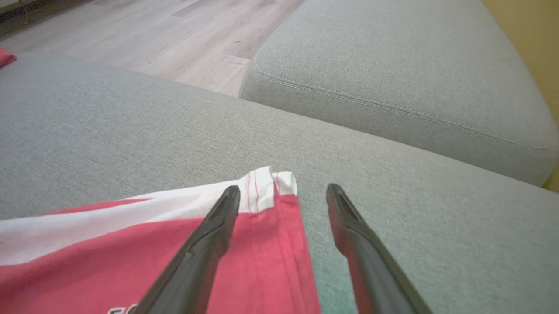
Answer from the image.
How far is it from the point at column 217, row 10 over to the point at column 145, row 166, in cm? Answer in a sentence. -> My estimate is 167.8 cm.
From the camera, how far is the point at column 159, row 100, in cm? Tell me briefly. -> Approximately 25.3 cm.
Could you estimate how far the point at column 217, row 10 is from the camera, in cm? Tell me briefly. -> 141.8 cm.
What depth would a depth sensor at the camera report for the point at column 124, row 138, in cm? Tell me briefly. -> About 20.6 cm from the camera.
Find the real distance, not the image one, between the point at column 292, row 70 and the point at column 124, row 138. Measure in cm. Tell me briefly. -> Close to 27.3 cm.
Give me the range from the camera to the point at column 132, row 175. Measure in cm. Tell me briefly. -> Maybe 17.9 cm.
